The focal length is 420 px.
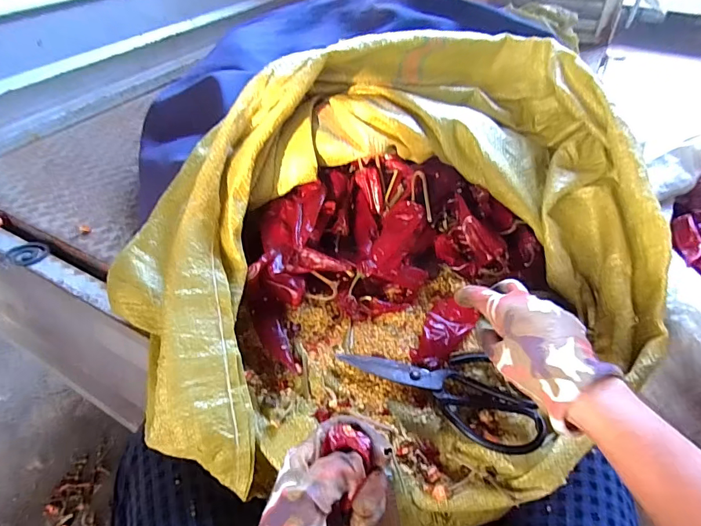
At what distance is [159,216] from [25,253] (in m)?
0.308

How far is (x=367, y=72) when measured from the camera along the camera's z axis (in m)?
0.493

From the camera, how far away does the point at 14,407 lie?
43.81 inches

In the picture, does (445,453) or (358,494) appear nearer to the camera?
(358,494)

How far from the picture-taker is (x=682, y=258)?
20.83 inches

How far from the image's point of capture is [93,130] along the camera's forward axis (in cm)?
90.0

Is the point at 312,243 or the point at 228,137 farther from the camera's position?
the point at 312,243

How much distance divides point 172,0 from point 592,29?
3.627 ft

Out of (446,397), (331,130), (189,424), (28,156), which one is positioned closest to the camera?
(189,424)

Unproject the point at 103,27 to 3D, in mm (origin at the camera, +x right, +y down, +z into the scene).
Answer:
(-552, -525, 929)

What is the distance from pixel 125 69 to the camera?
999mm

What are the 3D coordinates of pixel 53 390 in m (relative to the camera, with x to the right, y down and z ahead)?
(-0.827, 0.354, 1.141)

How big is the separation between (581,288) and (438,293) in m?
0.155

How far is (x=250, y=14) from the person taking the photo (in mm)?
1302

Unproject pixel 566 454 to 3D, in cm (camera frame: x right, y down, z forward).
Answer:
(19.1, 17.0, 38.3)

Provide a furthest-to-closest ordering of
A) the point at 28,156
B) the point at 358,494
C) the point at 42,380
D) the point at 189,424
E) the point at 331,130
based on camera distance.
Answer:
the point at 42,380, the point at 28,156, the point at 331,130, the point at 189,424, the point at 358,494

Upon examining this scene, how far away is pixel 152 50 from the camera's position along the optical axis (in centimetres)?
104.7

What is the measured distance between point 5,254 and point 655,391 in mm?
881

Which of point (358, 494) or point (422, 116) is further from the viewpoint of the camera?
point (422, 116)

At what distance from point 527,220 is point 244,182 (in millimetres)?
312

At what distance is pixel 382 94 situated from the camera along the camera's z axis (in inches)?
19.20

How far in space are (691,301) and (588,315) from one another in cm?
10.7

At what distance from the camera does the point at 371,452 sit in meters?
0.283
